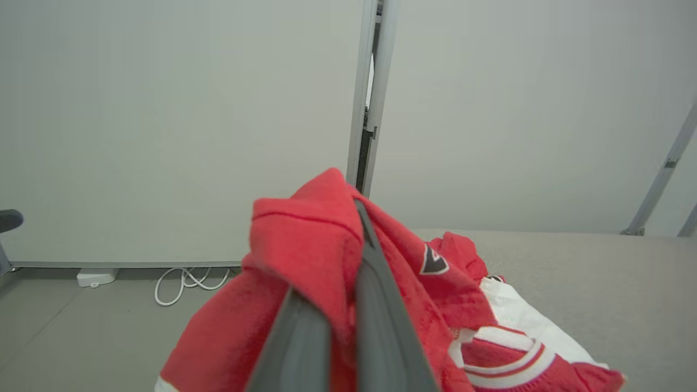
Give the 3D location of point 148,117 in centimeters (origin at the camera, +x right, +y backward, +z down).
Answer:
(-45.9, -60.9, -17.9)

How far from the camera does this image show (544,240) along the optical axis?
0.514m

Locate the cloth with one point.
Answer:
[304,256]

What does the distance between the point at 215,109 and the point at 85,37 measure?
0.953 ft

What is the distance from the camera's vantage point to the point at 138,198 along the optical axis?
0.684 meters

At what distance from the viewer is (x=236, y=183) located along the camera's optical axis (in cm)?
70.8

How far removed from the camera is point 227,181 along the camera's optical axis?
702 mm

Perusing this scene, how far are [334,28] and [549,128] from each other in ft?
2.233

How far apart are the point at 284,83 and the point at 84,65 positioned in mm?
430

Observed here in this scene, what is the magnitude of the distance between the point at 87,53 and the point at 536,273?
0.954 m

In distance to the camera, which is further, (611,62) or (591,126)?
(591,126)

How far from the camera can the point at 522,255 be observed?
44.6cm

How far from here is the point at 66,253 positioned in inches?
28.11

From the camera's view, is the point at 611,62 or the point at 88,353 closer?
the point at 88,353

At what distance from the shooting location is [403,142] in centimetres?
73.1

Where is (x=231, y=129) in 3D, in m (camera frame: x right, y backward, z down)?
(-0.280, -0.651, -0.158)

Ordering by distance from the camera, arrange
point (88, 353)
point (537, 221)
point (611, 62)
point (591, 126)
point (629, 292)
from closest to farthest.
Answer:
1. point (629, 292)
2. point (88, 353)
3. point (611, 62)
4. point (591, 126)
5. point (537, 221)

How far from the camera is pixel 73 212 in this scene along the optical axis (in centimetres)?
67.1
